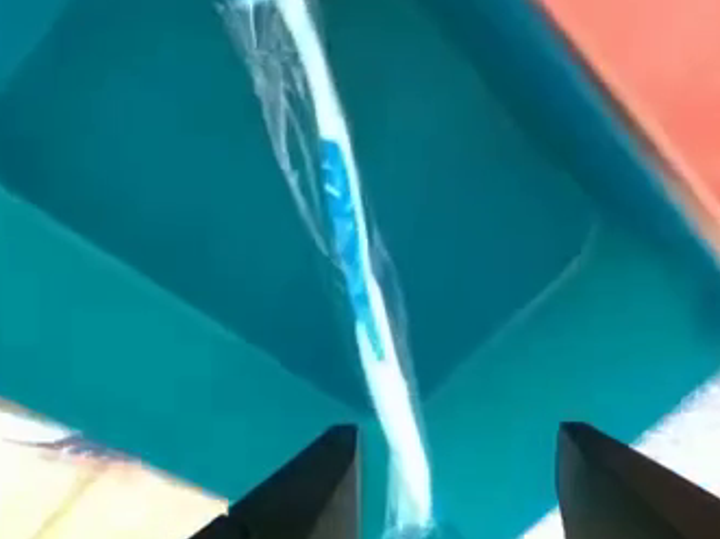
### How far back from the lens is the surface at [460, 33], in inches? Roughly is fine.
roughly 7 in

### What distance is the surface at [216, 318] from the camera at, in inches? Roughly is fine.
roughly 9 in

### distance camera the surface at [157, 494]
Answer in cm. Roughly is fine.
roughly 26 cm

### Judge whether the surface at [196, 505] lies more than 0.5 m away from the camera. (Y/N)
N

